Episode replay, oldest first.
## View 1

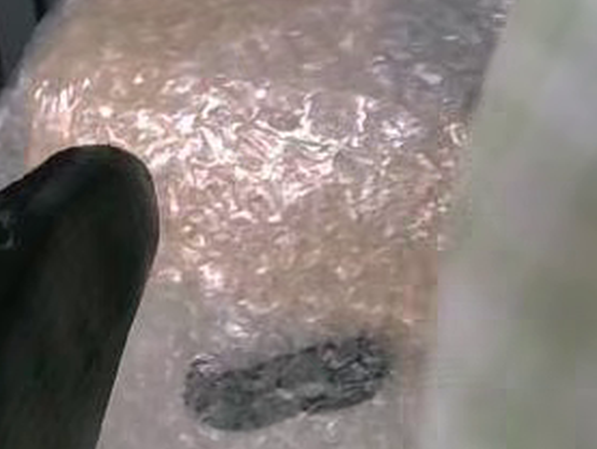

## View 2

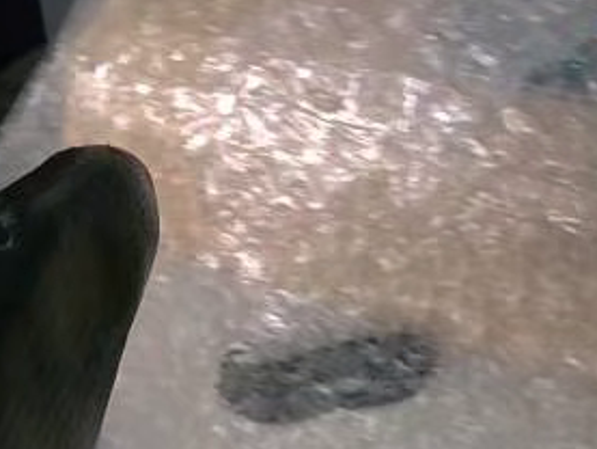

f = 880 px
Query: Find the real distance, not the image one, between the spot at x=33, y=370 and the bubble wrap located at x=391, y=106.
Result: Approx. 11.0 cm.
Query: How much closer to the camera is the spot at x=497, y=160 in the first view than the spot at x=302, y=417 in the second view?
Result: 3.8 cm.
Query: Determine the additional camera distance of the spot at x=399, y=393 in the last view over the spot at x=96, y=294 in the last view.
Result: Approx. 10.0 cm.
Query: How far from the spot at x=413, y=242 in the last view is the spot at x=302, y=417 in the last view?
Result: Approx. 5.5 cm.
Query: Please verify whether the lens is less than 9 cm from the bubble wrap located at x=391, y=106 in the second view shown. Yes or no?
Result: No.
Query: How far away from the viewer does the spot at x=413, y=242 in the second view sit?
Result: Approx. 17.4 cm.
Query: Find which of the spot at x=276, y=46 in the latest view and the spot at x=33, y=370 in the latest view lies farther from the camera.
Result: The spot at x=276, y=46 in the latest view.
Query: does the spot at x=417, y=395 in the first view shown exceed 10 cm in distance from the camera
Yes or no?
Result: Yes.
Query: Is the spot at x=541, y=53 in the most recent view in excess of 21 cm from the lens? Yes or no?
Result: No.
